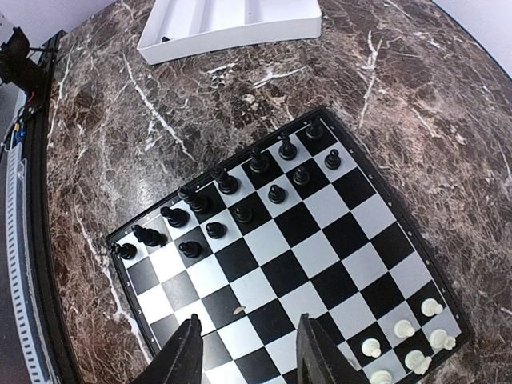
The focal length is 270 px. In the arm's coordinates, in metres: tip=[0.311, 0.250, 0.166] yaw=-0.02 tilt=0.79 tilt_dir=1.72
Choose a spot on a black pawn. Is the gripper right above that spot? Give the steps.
Black pawn: pixel (333, 162)
Going straight down, the gripper lands at: (277, 304)
Error right in the picture ≈ 0.057 m
Error up in the picture ≈ 0.123 m
Picture right, in the arm's axes = (cos(yaw), sin(yaw)) = (cos(-0.02), sin(-0.02)) = (1.000, -0.020)
Picture up, in the arm's axes = (-sin(yaw), cos(yaw)) = (0.020, 1.000)
Move = error right · picture right + error up · picture up = 0.057 · (1.000, -0.020) + 0.123 · (0.020, 1.000) = (0.059, 0.122) m
New position = tip + move = (0.311, 0.250) + (0.059, 0.122) = (0.370, 0.372) m
Length of the move = √(0.059² + 0.122²) = 0.136 m
Lined up (within 0.02 m)? 0.136 ≥ 0.02, so no
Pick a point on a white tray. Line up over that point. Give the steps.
White tray: pixel (196, 26)
Going straight down, the gripper lands at: (277, 304)
Error right in the picture ≈ -0.109 m
Error up in the picture ≈ 0.391 m
Picture right, in the arm's axes = (cos(yaw), sin(yaw)) = (cos(-0.02), sin(-0.02)) = (1.000, -0.020)
Picture up, in the arm's axes = (-sin(yaw), cos(yaw)) = (0.020, 1.000)
Move = error right · picture right + error up · picture up = -0.109 · (1.000, -0.020) + 0.391 · (0.020, 1.000) = (-0.101, 0.393) m
New position = tip + move = (0.311, 0.250) + (-0.101, 0.393) = (0.210, 0.643) m
Length of the move = √((-0.101)² + 0.393²) = 0.406 m
Lined up to begin with (within 0.02 m)? 0.406 ≥ 0.02, so no
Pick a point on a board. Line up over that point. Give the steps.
Board: pixel (338, 254)
Going straight down, the gripper lands at: (277, 304)
Error right in the picture ≈ 0.055 m
Error up in the picture ≈ 0.041 m
Picture right, in the arm's axes = (cos(yaw), sin(yaw)) = (cos(-0.02), sin(-0.02)) = (1.000, -0.020)
Picture up, in the arm's axes = (-sin(yaw), cos(yaw)) = (0.020, 1.000)
Move = error right · picture right + error up · picture up = 0.055 · (1.000, -0.020) + 0.041 · (0.020, 1.000) = (0.056, 0.040) m
New position = tip + move = (0.311, 0.250) + (0.056, 0.040) = (0.367, 0.290) m
Length of the move = √(0.056² + 0.040²) = 0.069 m
Lined up to begin with (within 0.02 m)? 0.069 ≥ 0.02, so no
